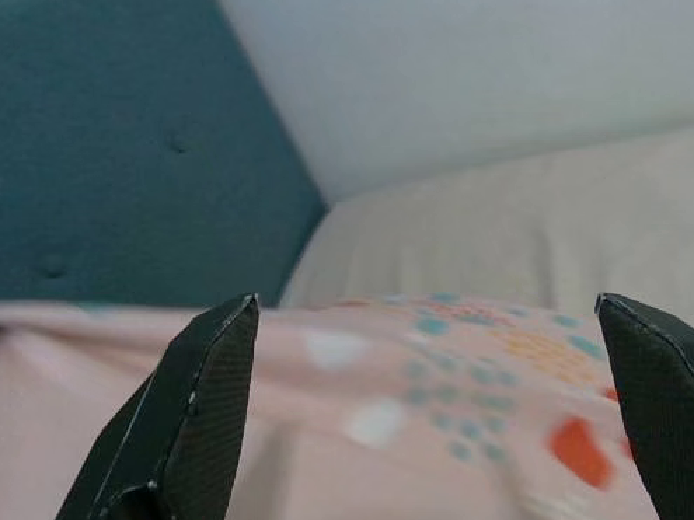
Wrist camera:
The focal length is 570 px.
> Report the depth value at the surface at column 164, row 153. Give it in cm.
approx. 63.9 centimetres
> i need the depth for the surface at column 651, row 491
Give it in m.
approx. 0.090 metres
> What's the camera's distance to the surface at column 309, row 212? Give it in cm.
approx. 88.7 centimetres
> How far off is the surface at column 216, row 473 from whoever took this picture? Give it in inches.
approx. 3.4 inches
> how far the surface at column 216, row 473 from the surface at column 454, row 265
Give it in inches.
approx. 24.3 inches
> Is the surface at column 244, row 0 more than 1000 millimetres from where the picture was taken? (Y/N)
N
